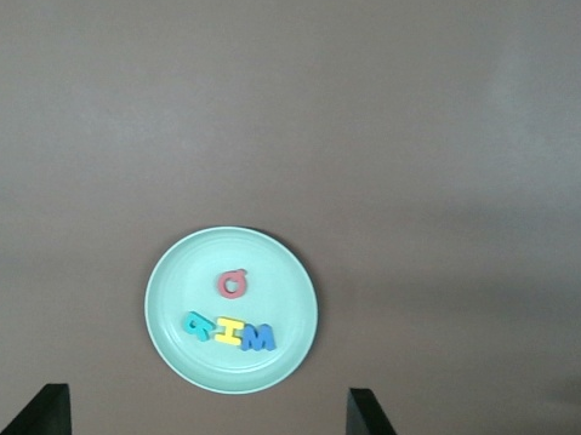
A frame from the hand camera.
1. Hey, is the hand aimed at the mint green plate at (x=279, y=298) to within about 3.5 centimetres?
No.
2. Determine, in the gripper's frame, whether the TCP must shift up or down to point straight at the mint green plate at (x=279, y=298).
Down.
